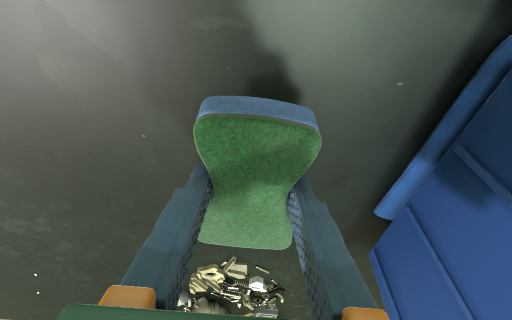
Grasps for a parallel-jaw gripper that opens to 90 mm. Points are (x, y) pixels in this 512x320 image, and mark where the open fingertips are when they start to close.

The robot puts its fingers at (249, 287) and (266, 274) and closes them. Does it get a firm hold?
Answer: Yes

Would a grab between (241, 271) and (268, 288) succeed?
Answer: No

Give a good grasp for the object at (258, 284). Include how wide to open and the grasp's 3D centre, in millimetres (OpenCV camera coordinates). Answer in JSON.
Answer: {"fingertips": [[248, 289], [269, 273]], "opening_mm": 47, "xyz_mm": [4, 150, 323]}

